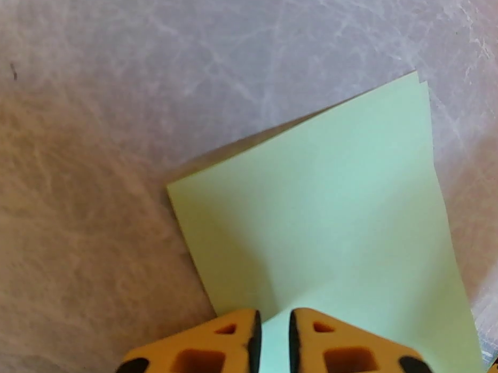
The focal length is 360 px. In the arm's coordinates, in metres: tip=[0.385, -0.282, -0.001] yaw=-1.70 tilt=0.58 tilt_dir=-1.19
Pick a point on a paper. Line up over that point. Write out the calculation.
Paper: at (330, 219)
Where the gripper would land: (244, 303)
Offset right in the image ≈ 0.029 m
Offset up in the image ≈ 0.019 m
Image right, in the arm's axes = (cos(yaw), sin(yaw)) = (cos(-1.70), sin(-1.70)) = (-0.129, -0.992)
Image up, in the arm's axes = (-sin(yaw), cos(yaw)) = (0.992, -0.129)
Move = offset right · image right + offset up · image up = 0.029 · (-0.129, -0.992) + 0.019 · (0.992, -0.129) = (0.015, -0.031) m
New position = tip + move = (0.385, -0.282) + (0.015, -0.031) = (0.400, -0.313) m
Distance to move = √(0.015² + (-0.031)²) = 0.034 m
Lined up before the move (within 0.02 m)? 0.034 ≥ 0.02, so no
